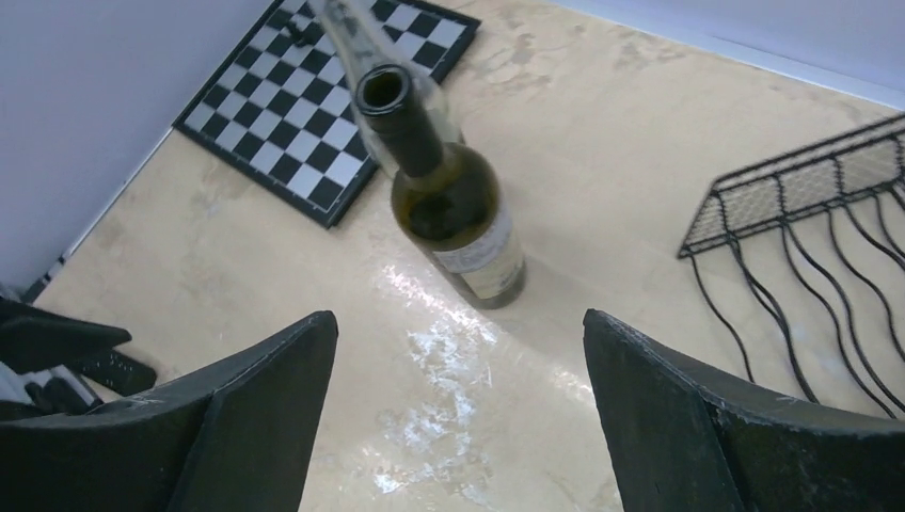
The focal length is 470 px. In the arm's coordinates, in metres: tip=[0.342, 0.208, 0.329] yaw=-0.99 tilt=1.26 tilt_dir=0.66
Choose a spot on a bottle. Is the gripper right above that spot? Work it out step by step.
Bottle: at (450, 212)
Where the gripper would land: (540, 431)
Error right in the picture ≈ -0.027 m
Error up in the picture ≈ 0.109 m
Picture right, in the arm's axes = (cos(yaw), sin(yaw)) = (cos(-0.99), sin(-0.99)) = (0.549, -0.836)
Picture up, in the arm's axes = (-sin(yaw), cos(yaw)) = (0.836, 0.549)
Move = error right * picture right + error up * picture up = -0.027 * (0.549, -0.836) + 0.109 * (0.836, 0.549) = (0.076, 0.082) m
Target = tip + move = (0.342, 0.208) + (0.076, 0.082) = (0.418, 0.290) m
Length of the move = sqrt(0.076^2 + 0.082^2) = 0.112 m
Lined up (within 0.02 m)? 0.112 >= 0.02, so no
